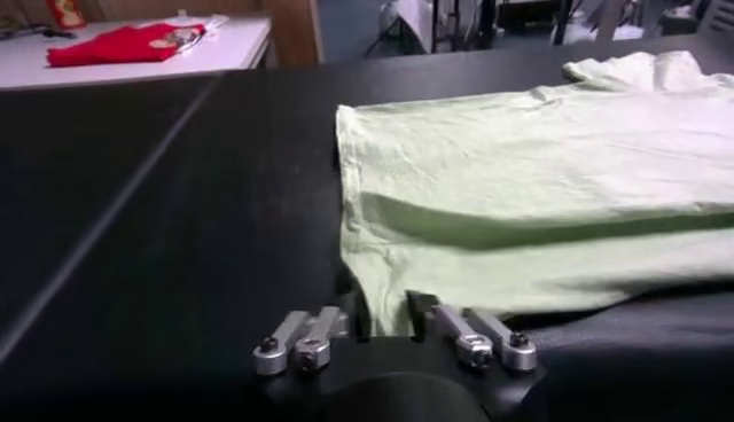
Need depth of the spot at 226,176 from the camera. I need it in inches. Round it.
16 in.
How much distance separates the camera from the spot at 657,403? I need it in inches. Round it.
8 in.
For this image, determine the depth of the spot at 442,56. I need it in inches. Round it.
25 in.
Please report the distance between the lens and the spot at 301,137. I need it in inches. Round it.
18 in.
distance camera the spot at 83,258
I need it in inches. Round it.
12 in.
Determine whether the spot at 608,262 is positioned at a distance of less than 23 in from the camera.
Yep.
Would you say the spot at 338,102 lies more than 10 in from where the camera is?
Yep.
